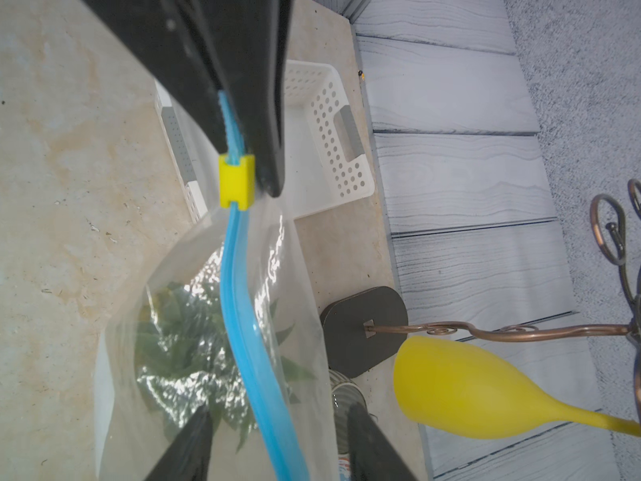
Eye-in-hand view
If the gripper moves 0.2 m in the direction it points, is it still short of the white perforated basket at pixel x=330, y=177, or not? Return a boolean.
True

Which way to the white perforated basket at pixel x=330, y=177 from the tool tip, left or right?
right

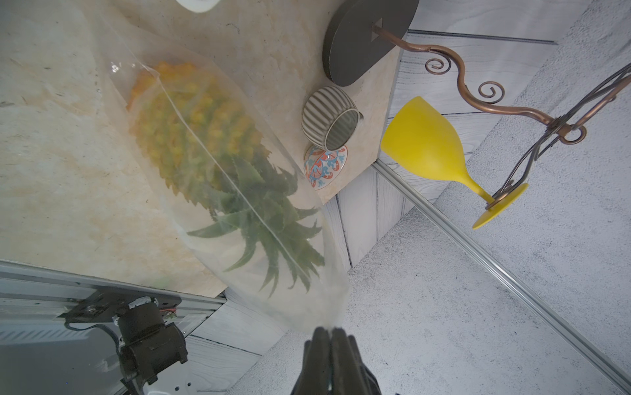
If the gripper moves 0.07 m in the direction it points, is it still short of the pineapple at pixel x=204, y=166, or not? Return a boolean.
True

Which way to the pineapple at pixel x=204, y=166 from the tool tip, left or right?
left

